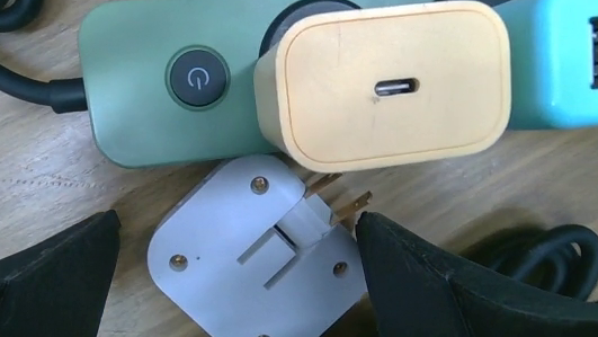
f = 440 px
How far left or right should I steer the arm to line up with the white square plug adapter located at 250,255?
Right: 0.4cm.
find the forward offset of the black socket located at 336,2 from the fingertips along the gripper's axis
2.8cm.
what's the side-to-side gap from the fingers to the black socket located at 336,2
Right: 2.8cm.
